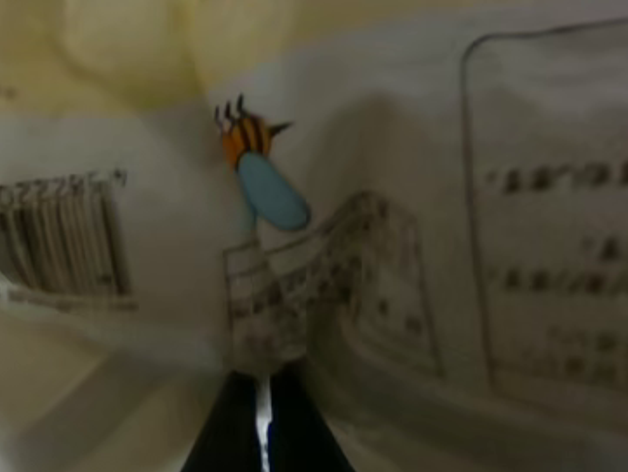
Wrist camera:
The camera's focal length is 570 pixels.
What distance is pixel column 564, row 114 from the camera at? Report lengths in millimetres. 92 millimetres from the camera.
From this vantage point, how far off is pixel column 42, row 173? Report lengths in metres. Depth: 0.085 metres.
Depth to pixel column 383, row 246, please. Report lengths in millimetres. The camera is 95 millimetres from pixel column 383, row 246.
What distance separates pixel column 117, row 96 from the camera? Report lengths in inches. The depth is 3.4 inches.
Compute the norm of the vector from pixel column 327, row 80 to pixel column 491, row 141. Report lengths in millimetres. Roughly 27 millimetres in a straight line.
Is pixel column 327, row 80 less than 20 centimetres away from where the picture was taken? Yes.
